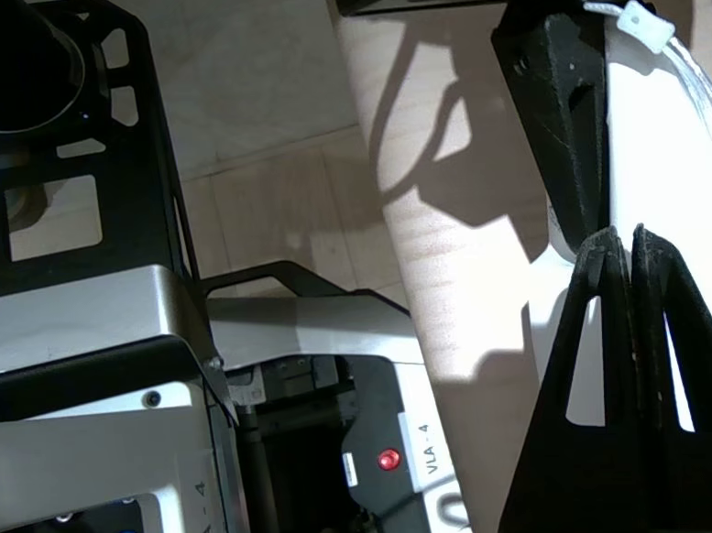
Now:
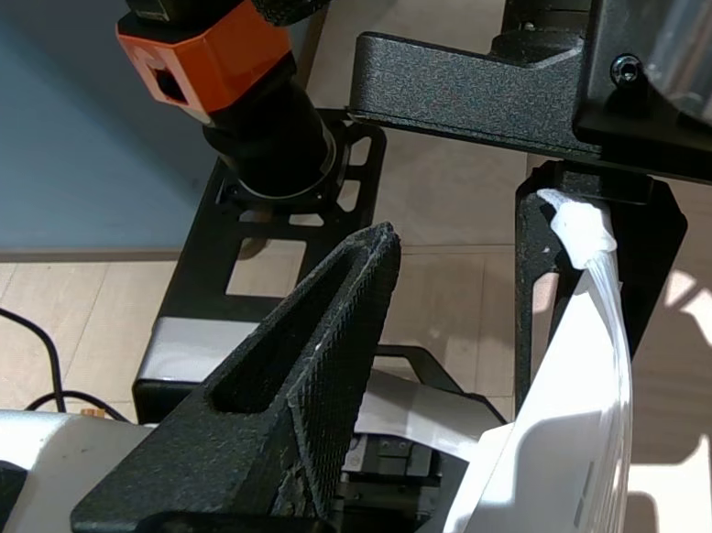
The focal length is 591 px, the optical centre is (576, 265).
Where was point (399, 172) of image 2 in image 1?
[181, 76]
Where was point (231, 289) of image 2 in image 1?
[19, 254]
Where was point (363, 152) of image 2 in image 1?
[120, 50]
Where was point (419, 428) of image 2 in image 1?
[313, 340]
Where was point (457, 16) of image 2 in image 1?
out of view
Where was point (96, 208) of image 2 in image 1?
out of view
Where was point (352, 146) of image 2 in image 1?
[101, 44]
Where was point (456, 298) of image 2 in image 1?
[304, 200]
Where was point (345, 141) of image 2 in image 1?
[88, 39]
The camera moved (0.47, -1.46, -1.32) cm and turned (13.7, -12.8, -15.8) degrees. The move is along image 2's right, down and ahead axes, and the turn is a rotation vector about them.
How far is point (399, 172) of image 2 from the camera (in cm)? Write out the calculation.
Match in image 1: (181, 76)
Lens distortion: small
Without the rotation = (181, 76) rotated by (-13.7, 12.8, 15.8) degrees = (401, 166)
Parallax in y = 166 - 172 = -6 px, too small to triangulate
Depth ≈ 151.8 cm
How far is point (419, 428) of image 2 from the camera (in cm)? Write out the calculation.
Match in image 1: (313, 340)
Lens distortion: small
Without the rotation = (313, 340) rotated by (-13.7, 12.8, 15.8) degrees = (421, 422)
Parallax in y = 422 - 428 = -6 px, too small to triangulate
Depth ≈ 87.0 cm
